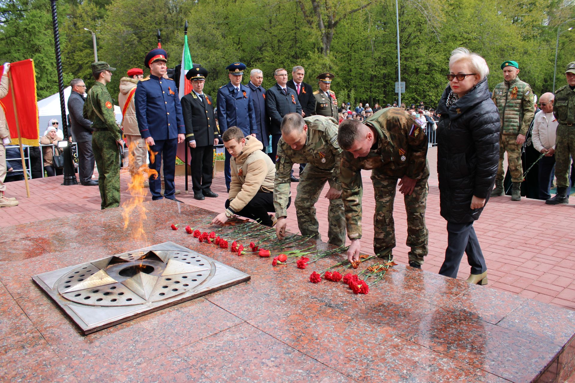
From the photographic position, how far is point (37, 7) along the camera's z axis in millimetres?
27406

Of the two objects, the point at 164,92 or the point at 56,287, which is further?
the point at 164,92

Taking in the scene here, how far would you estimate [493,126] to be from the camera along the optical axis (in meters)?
3.05

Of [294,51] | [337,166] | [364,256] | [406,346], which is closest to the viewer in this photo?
[406,346]

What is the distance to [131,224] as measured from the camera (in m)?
4.20

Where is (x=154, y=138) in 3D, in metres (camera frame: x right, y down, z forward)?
(-2.07, -0.82, 6.92)

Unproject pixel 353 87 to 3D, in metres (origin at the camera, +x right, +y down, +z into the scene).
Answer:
(4.83, -7.58, 32.56)

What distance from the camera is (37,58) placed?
2516 centimetres

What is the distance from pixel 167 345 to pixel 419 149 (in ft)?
7.33

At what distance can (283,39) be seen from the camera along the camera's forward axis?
3042 cm

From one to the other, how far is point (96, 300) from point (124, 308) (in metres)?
0.22

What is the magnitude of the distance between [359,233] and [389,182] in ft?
1.91

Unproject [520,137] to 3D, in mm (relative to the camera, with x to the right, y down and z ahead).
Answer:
(3540, -816, 6789)

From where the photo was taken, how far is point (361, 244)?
4930mm

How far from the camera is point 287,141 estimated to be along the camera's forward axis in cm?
360

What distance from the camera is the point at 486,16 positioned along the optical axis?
3139 centimetres

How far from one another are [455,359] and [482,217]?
15.1 ft

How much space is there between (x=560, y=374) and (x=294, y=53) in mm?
29973

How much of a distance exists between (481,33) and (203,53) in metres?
19.7

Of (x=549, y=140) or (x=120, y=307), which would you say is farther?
(x=549, y=140)

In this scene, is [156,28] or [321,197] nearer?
[321,197]

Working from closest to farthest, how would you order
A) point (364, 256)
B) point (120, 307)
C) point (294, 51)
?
point (120, 307) < point (364, 256) < point (294, 51)

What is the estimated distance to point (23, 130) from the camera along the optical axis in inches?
314
